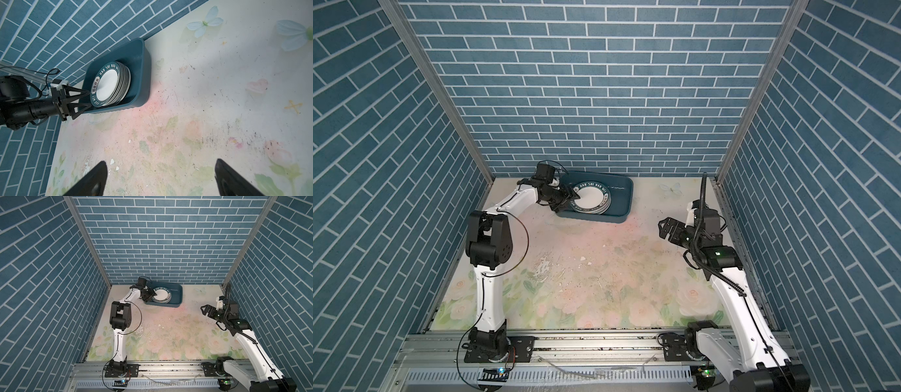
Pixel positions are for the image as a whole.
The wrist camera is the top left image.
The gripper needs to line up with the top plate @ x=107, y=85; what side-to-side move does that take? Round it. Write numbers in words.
left by twenty-one centimetres
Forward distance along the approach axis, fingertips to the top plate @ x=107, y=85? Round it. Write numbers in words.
thirty-eight centimetres
